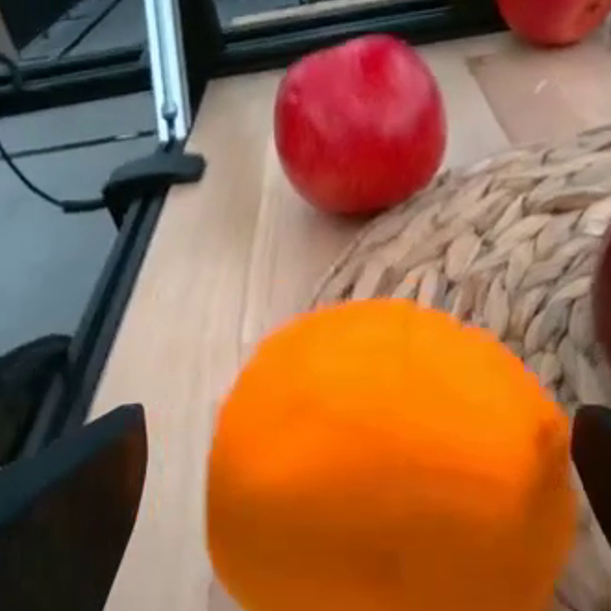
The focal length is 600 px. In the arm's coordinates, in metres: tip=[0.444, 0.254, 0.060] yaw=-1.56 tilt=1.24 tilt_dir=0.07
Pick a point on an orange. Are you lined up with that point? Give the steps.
Orange: at (384, 478)
Spot straight below the gripper: (372, 423)
Offset right in the picture ≈ 0.001 m
Offset up in the picture ≈ -0.017 m
Picture right, in the arm's axes = (cos(yaw), sin(yaw)) = (cos(-1.56), sin(-1.56)) = (0.011, -1.000)
Picture up, in the arm's axes = (-sin(yaw), cos(yaw)) = (1.000, 0.011)
Move = offset right * picture right + offset up * picture up = 0.001 * (0.011, -1.000) + (-0.017) * (1.000, 0.011) = (-0.017, -0.001) m
Goal = tip + move = (0.444, 0.254) + (-0.017, -0.001) = (0.427, 0.253) m
Length of the move = sqrt((-0.017)^2 + (-0.001)^2) = 0.017 m
Lined up (within 0.02 m)? 0.017 < 0.02, so yes
